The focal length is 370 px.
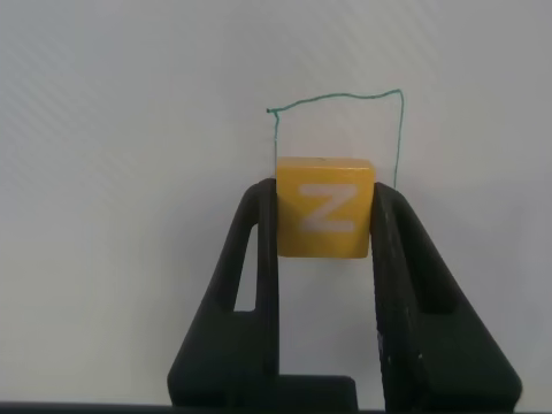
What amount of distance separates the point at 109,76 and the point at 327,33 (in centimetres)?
7.9

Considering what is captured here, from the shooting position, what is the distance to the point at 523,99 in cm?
13.5

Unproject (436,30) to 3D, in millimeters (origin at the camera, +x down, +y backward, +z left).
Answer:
(-62, -128, -56)

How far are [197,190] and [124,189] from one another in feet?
0.095

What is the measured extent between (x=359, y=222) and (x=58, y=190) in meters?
0.119

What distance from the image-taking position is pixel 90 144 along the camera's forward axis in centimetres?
14.6

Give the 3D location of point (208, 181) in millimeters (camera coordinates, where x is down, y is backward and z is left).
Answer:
(-10, -150, 26)

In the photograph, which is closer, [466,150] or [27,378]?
[466,150]

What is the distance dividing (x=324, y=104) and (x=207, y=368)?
10.2 cm

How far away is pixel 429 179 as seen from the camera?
0.482 feet

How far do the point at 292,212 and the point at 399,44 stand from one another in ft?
0.234

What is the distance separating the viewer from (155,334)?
0.575 ft

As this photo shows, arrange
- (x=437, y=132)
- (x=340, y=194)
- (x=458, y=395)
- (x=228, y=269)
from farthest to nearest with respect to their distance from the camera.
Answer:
1. (x=437, y=132)
2. (x=340, y=194)
3. (x=228, y=269)
4. (x=458, y=395)

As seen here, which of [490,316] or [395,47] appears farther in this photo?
[490,316]

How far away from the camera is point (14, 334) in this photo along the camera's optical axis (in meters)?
0.176

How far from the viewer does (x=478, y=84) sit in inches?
5.27

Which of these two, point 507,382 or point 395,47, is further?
point 395,47

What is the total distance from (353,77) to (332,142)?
0.024 meters

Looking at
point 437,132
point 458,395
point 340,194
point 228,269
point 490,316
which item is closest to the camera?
point 458,395

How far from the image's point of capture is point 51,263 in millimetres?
164

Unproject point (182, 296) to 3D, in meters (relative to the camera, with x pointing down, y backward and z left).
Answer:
(0.040, -0.168, 0.042)

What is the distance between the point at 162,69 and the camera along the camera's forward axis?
0.136 m

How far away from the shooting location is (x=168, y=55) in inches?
5.29
